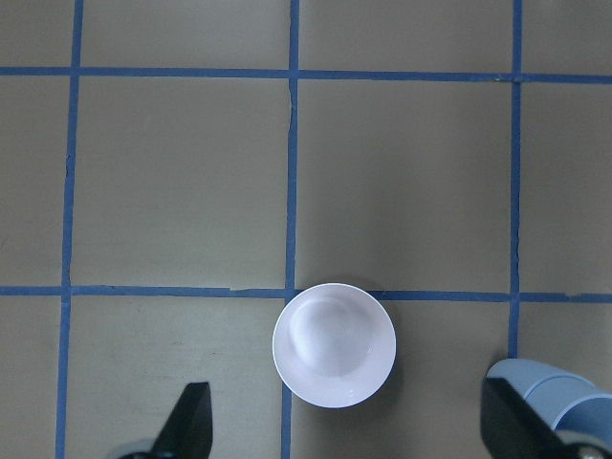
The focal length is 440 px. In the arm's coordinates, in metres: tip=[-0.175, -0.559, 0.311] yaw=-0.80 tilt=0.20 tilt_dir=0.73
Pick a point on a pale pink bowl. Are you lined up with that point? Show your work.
Pale pink bowl: pixel (334, 344)
Where the gripper would land: (321, 310)
Gap right in the image: about 0.013 m
Gap up in the image: about -0.037 m
Image right, in the arm's axes = (cos(yaw), sin(yaw)) = (cos(-0.80), sin(-0.80)) = (0.697, -0.717)
Image up, in the arm's axes = (-sin(yaw), cos(yaw)) = (0.717, 0.697)
Move = gap right * image right + gap up * image up = 0.013 * (0.697, -0.717) + (-0.037) * (0.717, 0.697) = (-0.017, -0.035) m
Target = tip + move = (-0.175, -0.559) + (-0.017, -0.035) = (-0.192, -0.594) m
Length of the move = sqrt((-0.017)^2 + (-0.035)^2) = 0.039 m
Lined up (within 0.02 m)? 0.039 >= 0.02, so no
